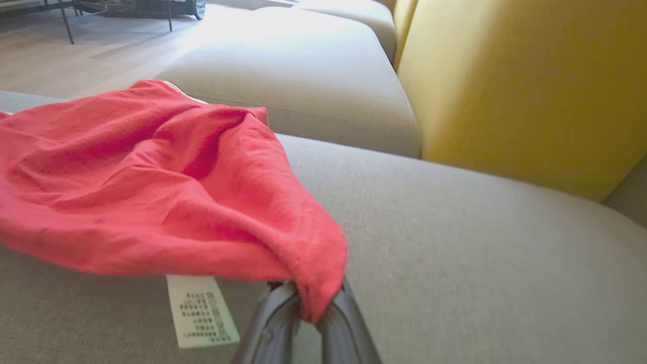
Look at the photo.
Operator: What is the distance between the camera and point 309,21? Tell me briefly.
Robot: 115.1 centimeters, roughly.
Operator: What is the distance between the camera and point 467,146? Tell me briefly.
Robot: 50.4 centimeters, roughly.
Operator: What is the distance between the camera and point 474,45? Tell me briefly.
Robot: 48.6 centimeters, roughly.
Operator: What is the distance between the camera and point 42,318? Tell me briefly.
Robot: 15.5 centimeters, roughly.
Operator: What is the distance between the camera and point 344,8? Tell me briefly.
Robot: 157.2 centimeters, roughly.
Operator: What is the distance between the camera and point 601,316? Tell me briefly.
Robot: 23.1 centimeters, roughly.
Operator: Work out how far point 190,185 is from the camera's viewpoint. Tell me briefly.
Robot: Close to 18.4 centimeters.
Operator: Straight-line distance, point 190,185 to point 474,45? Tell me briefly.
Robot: approx 48.6 centimeters
